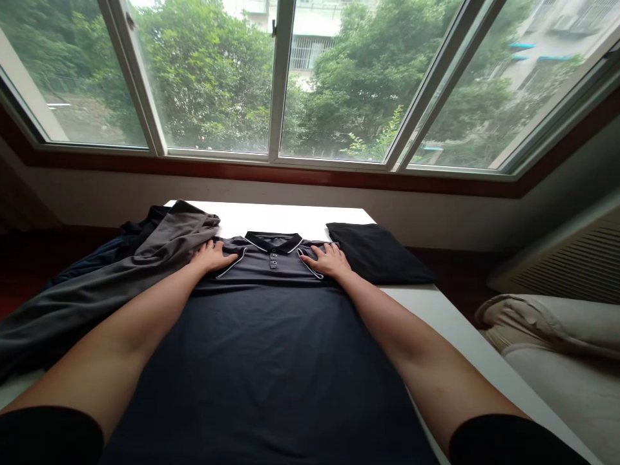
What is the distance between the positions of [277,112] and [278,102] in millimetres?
52

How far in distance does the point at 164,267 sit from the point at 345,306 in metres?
0.44

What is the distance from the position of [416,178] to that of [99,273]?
1840 millimetres

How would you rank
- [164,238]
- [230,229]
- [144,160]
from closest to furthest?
[164,238]
[230,229]
[144,160]

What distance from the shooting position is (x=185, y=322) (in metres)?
0.37

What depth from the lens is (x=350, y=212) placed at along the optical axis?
879 mm

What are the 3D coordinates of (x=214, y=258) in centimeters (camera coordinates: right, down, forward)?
(-24.8, 9.1, 48.4)

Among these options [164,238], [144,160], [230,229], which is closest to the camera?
[164,238]

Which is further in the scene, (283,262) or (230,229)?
(230,229)

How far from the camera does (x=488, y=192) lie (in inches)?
72.61

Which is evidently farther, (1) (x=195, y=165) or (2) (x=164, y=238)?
(1) (x=195, y=165)

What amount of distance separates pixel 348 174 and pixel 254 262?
133.4cm

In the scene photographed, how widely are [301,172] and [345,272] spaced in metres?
1.29

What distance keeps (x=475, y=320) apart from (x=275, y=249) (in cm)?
138.0

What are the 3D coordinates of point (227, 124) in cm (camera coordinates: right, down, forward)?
(-211.8, -365.2, 479.8)

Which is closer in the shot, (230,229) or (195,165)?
(230,229)

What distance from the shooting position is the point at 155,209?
60.6 centimetres

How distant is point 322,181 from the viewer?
5.760ft

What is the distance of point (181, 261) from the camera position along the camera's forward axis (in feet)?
1.53

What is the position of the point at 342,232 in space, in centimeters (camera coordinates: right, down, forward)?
(10.5, -0.2, 74.0)

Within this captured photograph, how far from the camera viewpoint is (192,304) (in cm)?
40.2

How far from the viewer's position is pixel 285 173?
156.1 centimetres

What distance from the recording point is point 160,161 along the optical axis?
4.410 ft
